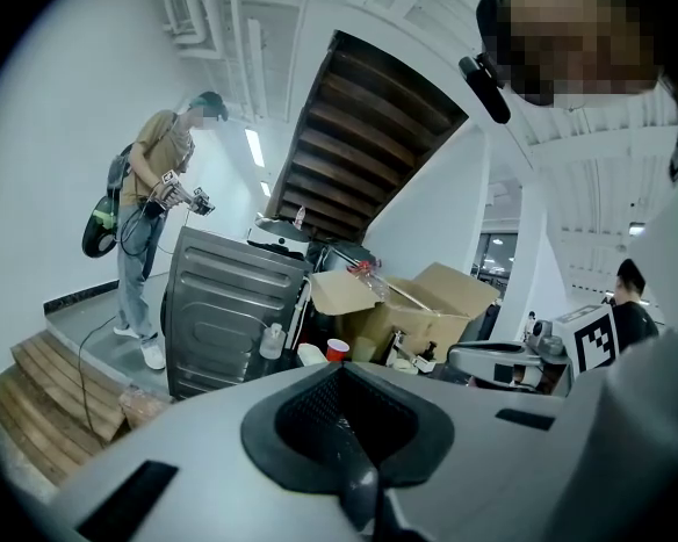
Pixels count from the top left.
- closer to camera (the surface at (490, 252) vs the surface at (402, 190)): The surface at (402, 190).
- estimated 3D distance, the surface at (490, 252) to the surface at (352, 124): 5.8 metres.
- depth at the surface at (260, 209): 5.4 metres.
